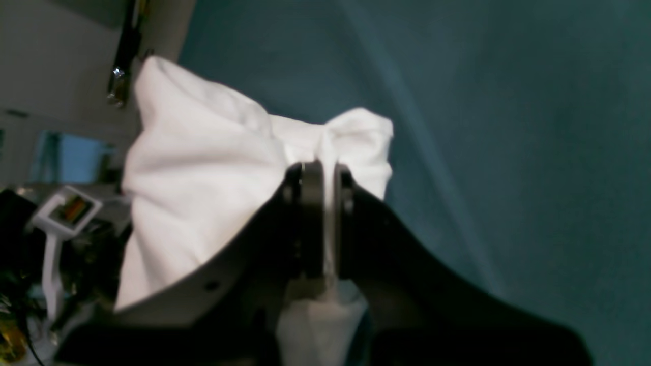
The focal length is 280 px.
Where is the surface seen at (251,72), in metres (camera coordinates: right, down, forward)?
(-0.079, -0.117, 0.295)

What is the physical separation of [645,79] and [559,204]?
4.9 centimetres

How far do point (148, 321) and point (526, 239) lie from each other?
12.5 cm

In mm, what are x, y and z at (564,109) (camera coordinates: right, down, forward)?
(92, -29, 106)

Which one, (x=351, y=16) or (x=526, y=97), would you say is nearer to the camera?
(x=526, y=97)

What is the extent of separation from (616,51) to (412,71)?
0.08m

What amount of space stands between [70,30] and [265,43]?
1.17 m

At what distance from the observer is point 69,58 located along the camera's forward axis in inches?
39.74

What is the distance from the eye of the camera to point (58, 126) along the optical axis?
42.70 inches

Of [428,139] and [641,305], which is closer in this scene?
[641,305]

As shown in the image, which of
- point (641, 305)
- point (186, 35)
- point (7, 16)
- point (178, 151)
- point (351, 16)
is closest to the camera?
point (641, 305)

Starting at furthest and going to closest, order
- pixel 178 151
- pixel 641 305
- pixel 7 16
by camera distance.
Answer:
pixel 7 16, pixel 178 151, pixel 641 305

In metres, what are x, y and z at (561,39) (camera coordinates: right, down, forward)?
(0.094, -0.057, 0.109)

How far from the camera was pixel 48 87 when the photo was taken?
3.343 ft

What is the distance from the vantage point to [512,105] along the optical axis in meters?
0.12

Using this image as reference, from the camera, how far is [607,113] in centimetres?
9.7

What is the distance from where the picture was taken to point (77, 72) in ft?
3.40

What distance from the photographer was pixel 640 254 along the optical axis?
8.7cm

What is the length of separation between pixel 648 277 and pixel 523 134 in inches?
2.38

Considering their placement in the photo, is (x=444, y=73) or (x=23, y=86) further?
(x=23, y=86)

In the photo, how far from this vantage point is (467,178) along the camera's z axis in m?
0.13

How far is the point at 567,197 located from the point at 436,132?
0.195 feet

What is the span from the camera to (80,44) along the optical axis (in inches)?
39.64
